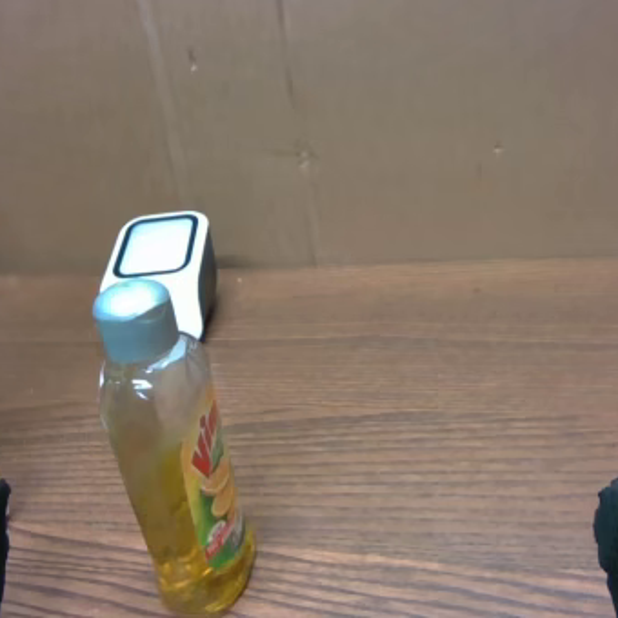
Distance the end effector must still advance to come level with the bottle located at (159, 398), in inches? ~5.1 inches.
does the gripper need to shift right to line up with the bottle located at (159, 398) No.
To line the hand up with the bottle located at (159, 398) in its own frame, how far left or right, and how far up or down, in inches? 2.6 inches left and 2.8 inches down.
